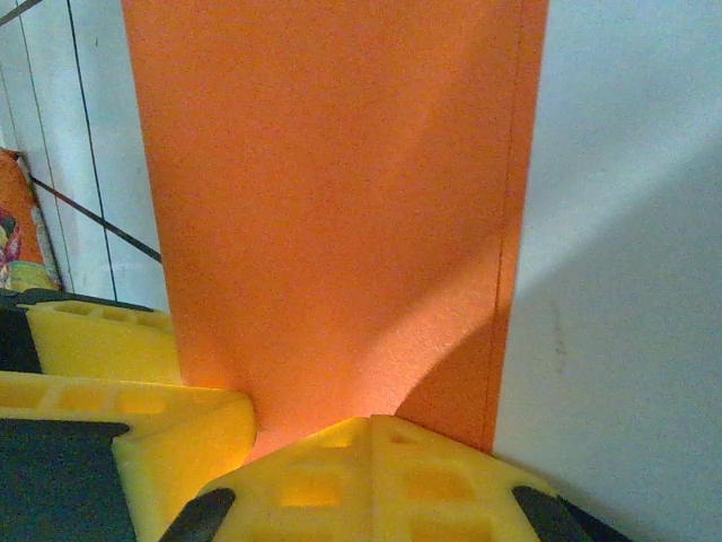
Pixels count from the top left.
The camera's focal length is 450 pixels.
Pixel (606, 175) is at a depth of 2.1 in.
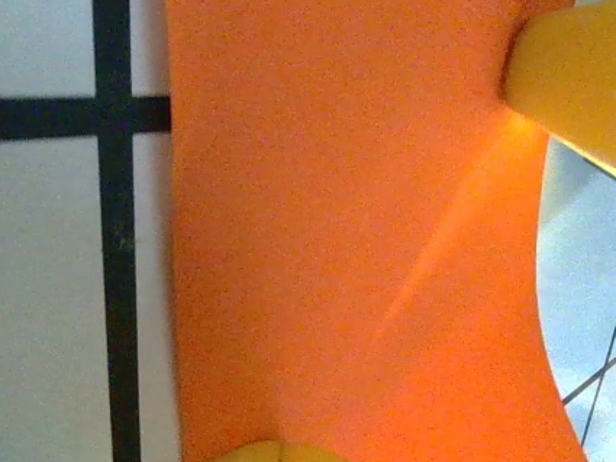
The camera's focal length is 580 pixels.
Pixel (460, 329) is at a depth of 4.9 in.
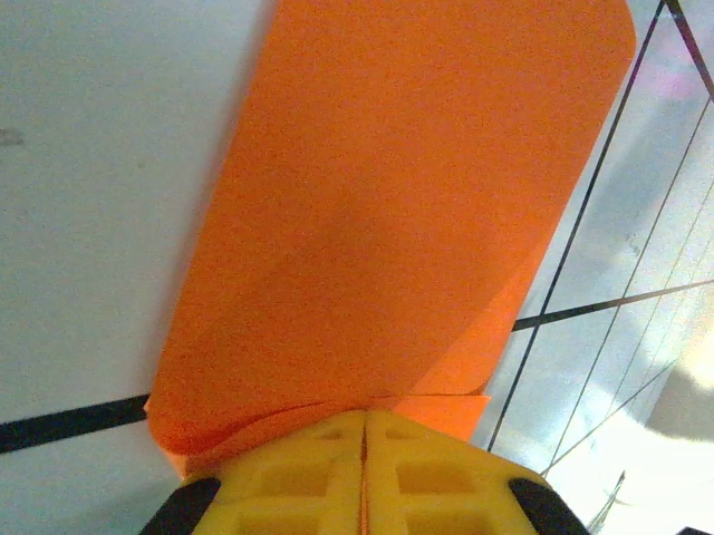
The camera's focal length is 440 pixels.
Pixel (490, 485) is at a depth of 2.4 in.
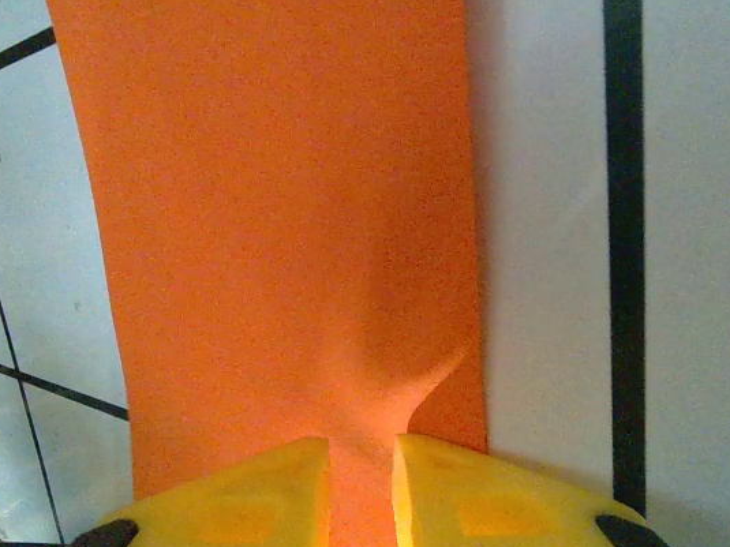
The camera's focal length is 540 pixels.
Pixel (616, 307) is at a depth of 2.7 in.
